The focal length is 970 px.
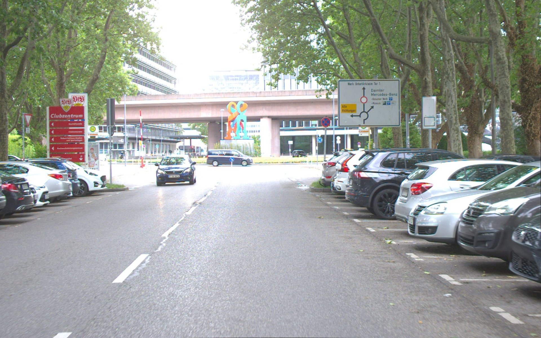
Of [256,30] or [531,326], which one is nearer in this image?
[531,326]

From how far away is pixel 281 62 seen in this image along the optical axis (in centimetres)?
4948

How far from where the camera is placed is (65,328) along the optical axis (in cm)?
852

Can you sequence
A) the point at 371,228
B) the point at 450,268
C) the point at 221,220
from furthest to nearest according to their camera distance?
the point at 221,220 → the point at 371,228 → the point at 450,268

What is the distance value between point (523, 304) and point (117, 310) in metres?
4.11

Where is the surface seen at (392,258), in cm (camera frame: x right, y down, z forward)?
(181, 135, 1415)

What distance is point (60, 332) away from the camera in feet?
27.4

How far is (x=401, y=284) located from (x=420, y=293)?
0.59 metres

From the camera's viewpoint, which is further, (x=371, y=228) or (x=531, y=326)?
(x=371, y=228)

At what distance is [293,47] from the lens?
5433cm

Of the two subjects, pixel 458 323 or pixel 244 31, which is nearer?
pixel 458 323

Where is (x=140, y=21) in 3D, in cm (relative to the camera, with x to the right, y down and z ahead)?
(-742, -824, 5570)

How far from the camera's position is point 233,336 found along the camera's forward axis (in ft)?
26.5

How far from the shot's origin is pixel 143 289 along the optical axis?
1078 cm

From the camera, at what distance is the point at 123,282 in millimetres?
11293

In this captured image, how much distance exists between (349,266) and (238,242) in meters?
3.60

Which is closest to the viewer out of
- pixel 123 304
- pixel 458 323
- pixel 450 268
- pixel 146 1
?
pixel 458 323

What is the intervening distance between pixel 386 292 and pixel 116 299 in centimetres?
298

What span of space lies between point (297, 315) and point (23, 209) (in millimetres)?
14112

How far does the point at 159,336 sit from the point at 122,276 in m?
3.96

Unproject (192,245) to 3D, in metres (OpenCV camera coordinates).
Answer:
(-1.24, 1.30, 15.74)

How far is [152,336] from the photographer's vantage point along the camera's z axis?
806 centimetres

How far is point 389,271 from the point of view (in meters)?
12.5
